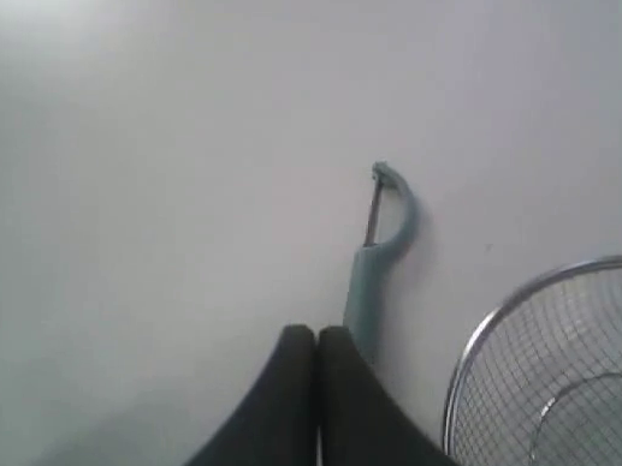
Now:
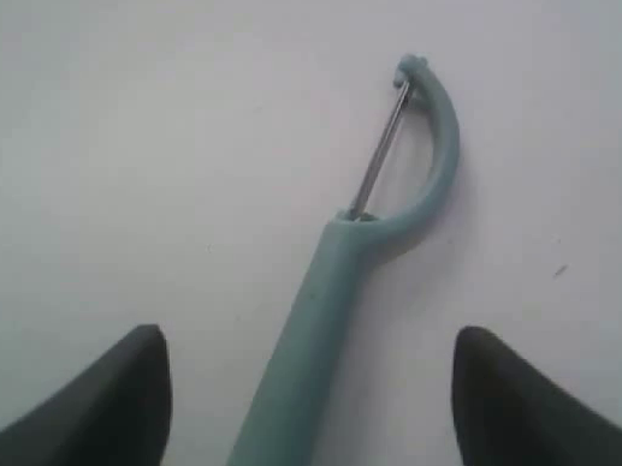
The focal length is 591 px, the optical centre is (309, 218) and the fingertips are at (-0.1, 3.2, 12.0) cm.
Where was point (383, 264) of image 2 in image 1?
[393, 264]
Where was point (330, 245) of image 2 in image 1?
[358, 261]
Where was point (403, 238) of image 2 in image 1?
[398, 250]
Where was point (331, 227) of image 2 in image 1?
[358, 253]
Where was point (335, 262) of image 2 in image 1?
[362, 268]
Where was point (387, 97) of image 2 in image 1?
[370, 184]
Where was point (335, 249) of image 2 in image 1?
[360, 262]
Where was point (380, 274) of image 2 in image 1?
[393, 269]
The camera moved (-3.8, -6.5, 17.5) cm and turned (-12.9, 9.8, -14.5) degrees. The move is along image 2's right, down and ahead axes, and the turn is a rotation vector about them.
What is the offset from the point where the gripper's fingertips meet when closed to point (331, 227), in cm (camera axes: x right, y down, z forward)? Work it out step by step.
In image 1: (358, 253)
Lens distortion: small
Without the rotation = (358, 253) rotated by (12.9, -9.8, 14.5) degrees = (264, 119)
Parallax in y = 119 - 227 = -108 px
Pixels from centre = 119 - 218 = -99 px
Depth = (focal length * move down - pixels from centre * move ahead) / parallax = (591 * (-6.5) - (-99) * 17.5) / (-108) = (-3841.5 - (-1732.5)) / (-108) = -2109 / (-108) = 19.5 cm
Right of the camera = (x - centre x) * depth / focal length = (331 - 309) * 19.5 / 591 = 0.7 cm
Down from the camera = (y - centre y) * depth / focal length = (227 - 218) * 19.5 / 591 = 0.3 cm
From the fingertips = (right, down, depth) - fingertips = (0.7, 0.3, 19.5) - (-0.1, 3.2, 12.0) = (0.8, -2.9, 7.5) cm
Is that point where the fingertips would close? no
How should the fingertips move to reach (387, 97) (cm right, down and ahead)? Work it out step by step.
In image 1: (370, 184)
Lens distortion: small
Without the rotation = (370, 184) rotated by (12.9, -9.8, 14.5) degrees = (294, 52)
Parallax in x = 294 - 387 = -93 px
Pixels from centre = 294 - 309 = -15 px
Depth = (focal length * move right - pixels from centre * move ahead) / parallax = (591 * (-3.8) - (-15) * 17.5) / (-93) = (-2245.8 - (-262.5)) / (-93) = -1983.3 / (-93) = 21.3 cm
Right of the camera = (x - centre x) * depth / focal length = (387 - 309) * 21.3 / 591 = 2.8 cm
Down from the camera = (y - centre y) * depth / focal length = (97 - 218) * 21.3 / 591 = -4.4 cm
From the fingertips = (right, down, depth) - fingertips = (2.8, -4.4, 21.3) - (-0.1, 3.2, 12.0) = (2.9, -7.6, 9.3) cm
Is that point where the fingertips would close? no
